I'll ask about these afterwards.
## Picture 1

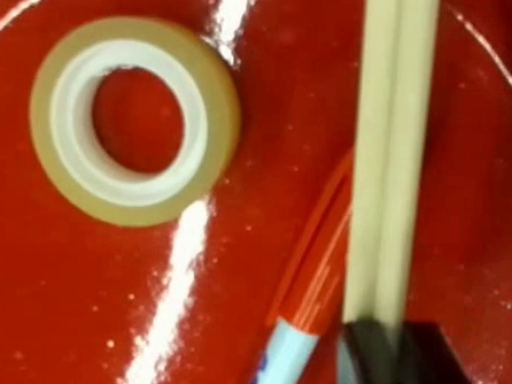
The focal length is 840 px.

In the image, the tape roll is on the left.
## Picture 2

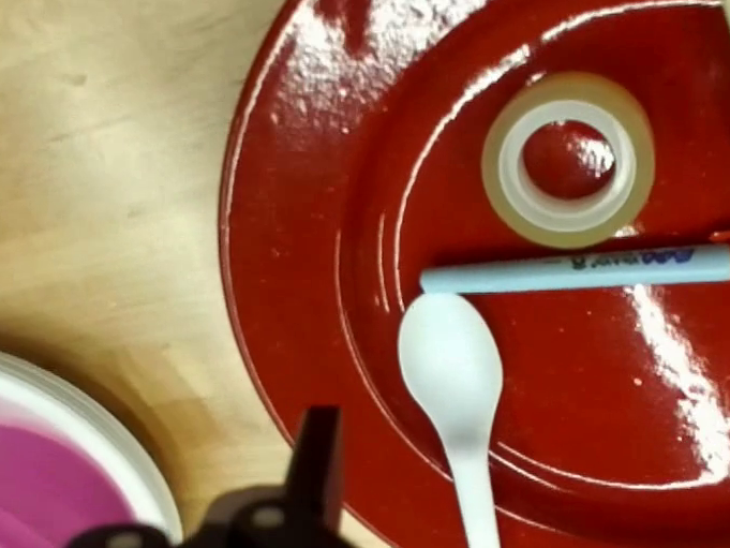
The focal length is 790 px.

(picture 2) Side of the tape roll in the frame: right.
